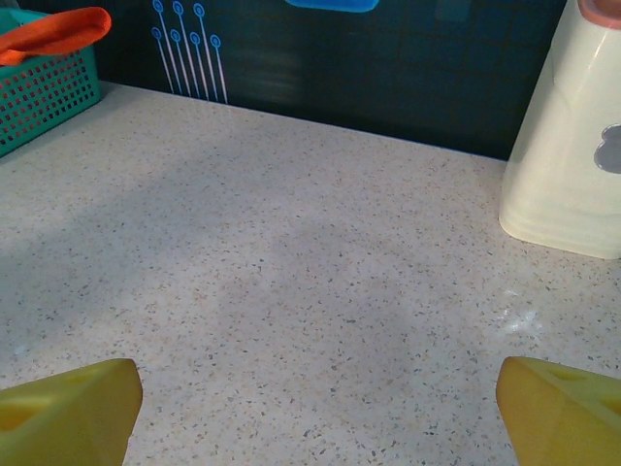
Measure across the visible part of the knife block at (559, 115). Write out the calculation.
Physical span ≈ 19.9 cm
Edges: (559, 20), (559, 249)
Apparent span = 249 - 20 = 229 px
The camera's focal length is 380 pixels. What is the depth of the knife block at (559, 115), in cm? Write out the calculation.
Distance = focal length * physical span / apparent span = 380 * 19.9 / 229 = 33.0 cm
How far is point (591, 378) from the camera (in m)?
0.076
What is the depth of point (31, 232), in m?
0.414
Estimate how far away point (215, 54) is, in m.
0.561
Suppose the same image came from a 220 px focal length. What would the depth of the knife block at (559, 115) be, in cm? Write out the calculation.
Distance = focal length * physical span / apparent span = 220 * 19.9 / 229 = 19.1 cm
